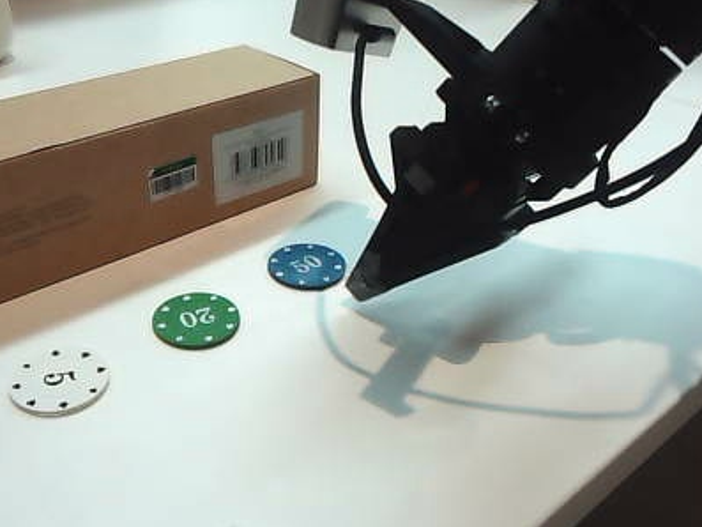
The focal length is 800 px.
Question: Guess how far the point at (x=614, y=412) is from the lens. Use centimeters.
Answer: 32.1 cm.

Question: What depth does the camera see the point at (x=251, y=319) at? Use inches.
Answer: 14.0 in.

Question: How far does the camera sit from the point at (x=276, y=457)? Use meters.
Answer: 0.289 m.

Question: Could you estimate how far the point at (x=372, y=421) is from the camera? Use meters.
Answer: 0.307 m.

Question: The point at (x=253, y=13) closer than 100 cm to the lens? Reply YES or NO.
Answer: YES.

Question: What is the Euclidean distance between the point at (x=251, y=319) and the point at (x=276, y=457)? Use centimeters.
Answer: 8.2 cm.

